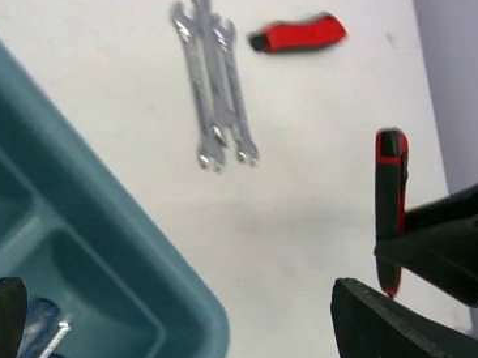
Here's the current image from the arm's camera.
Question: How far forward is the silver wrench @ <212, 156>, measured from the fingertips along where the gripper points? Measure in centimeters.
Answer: 26.5cm

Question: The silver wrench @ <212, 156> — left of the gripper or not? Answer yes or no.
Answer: no

